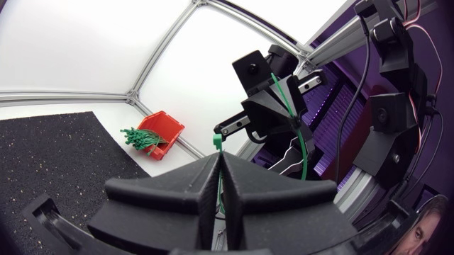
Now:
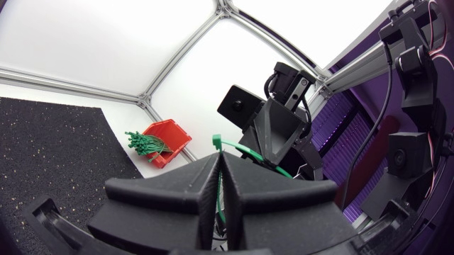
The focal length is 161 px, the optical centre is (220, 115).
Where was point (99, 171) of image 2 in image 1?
[102, 173]
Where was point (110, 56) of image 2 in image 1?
[94, 58]
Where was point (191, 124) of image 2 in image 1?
[181, 113]
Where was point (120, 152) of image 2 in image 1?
[119, 151]
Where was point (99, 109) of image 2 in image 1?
[91, 112]
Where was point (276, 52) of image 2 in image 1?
[256, 32]
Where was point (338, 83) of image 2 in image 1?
[320, 57]
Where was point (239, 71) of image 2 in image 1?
[222, 55]
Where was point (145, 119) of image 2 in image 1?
[136, 115]
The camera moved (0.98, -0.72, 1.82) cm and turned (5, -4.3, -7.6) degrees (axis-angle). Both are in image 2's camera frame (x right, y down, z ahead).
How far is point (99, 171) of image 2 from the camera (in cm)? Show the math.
Match in image 1: (102, 173)
Lens distortion: too large to triangulate
Depth ~ 33.1 cm
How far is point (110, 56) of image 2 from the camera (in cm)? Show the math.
Match in image 1: (94, 58)
Lens distortion: too large to triangulate
Depth ~ 53.9 cm
